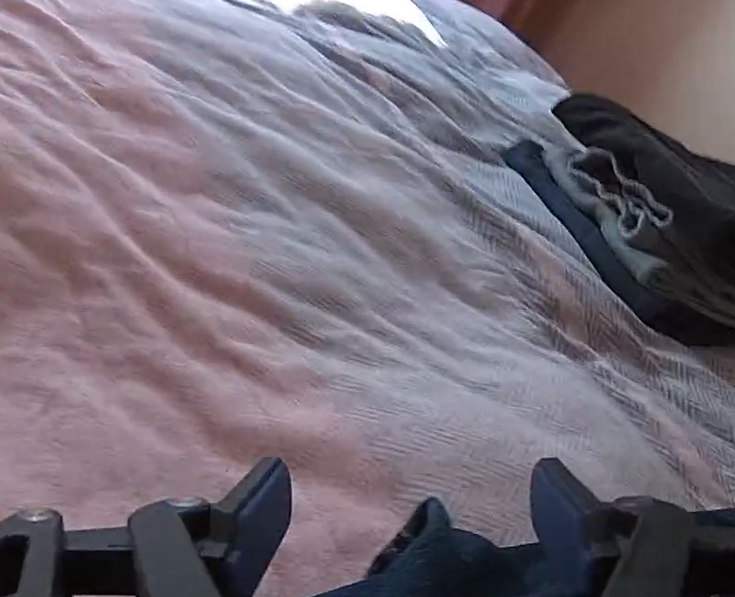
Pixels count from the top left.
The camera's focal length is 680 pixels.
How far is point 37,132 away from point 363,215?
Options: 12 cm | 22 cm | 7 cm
22 cm
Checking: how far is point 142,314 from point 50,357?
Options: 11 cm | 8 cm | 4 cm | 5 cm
5 cm
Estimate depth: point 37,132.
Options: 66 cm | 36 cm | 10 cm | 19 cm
36 cm
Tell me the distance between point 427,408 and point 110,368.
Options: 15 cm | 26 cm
15 cm
